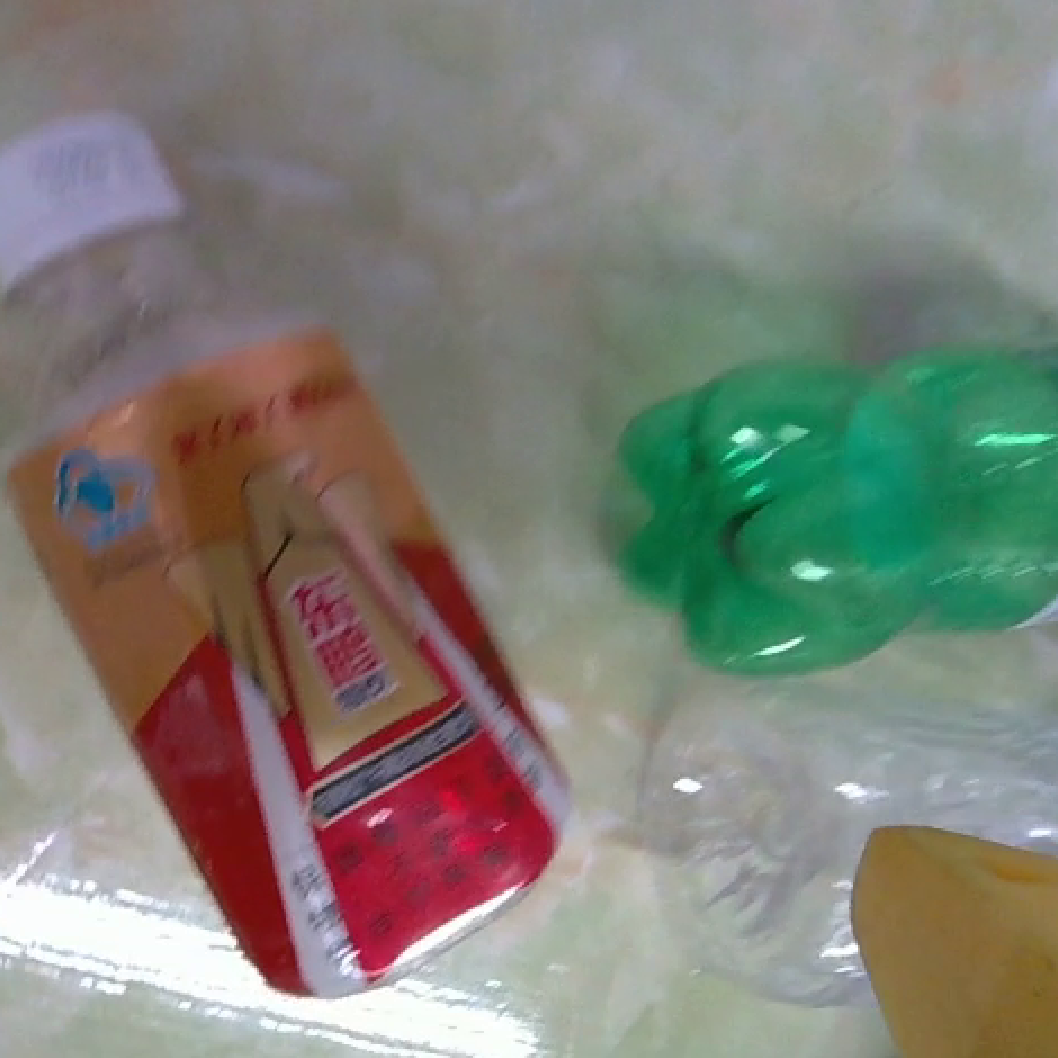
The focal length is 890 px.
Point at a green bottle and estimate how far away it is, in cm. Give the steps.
Location: (811, 507)
Endpoints: (861, 371), (882, 643)
Size in the image = √((882 - 861)² + (643 - 371)²) = 273 px
Actual size ≈ 5.0 cm
Distance = focal length · actual size / size in the image = 890 · 5.0 / 273 = 16.3 cm
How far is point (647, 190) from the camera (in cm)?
19.8
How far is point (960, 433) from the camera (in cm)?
16.0
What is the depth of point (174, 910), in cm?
17.4
